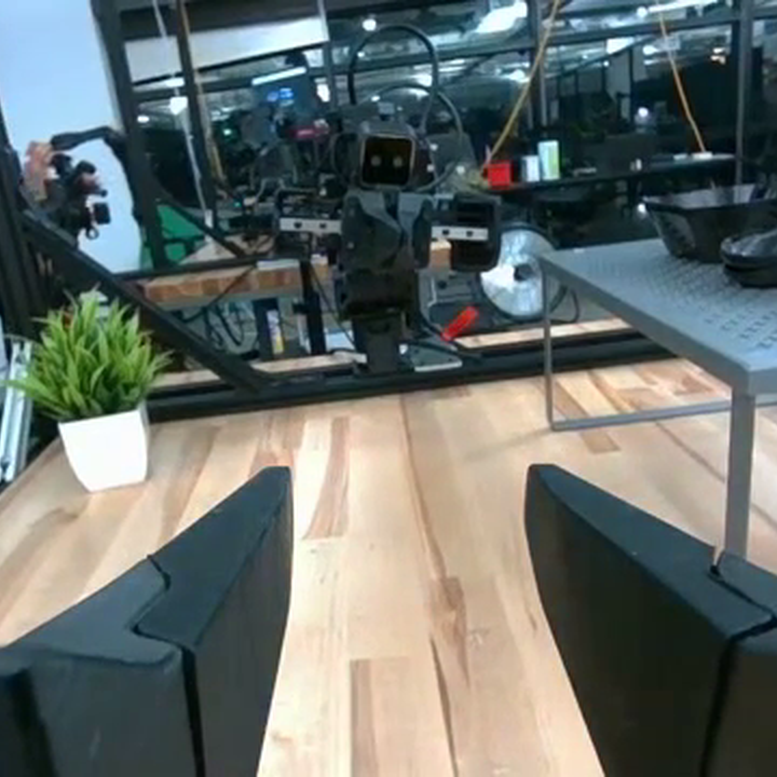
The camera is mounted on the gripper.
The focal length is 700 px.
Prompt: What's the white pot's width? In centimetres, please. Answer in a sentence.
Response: To fit around the white pot, the fingers should spread 6.8 centimeters.

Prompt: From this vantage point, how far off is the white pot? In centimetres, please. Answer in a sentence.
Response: From the viewpoint of this photo, the white pot is 59.4 centimeters away.

